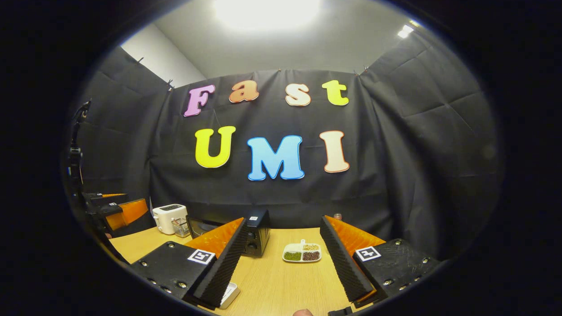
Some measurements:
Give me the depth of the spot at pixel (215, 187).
About 826 mm
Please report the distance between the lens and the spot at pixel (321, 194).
About 765 mm
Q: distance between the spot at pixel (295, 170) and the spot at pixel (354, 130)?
About 476 mm
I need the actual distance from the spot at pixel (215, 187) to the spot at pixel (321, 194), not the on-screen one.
About 641 mm
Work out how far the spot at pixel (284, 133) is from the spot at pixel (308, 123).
About 165 mm
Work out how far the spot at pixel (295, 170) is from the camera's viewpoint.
About 804 mm
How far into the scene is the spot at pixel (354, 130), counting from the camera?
About 830 mm
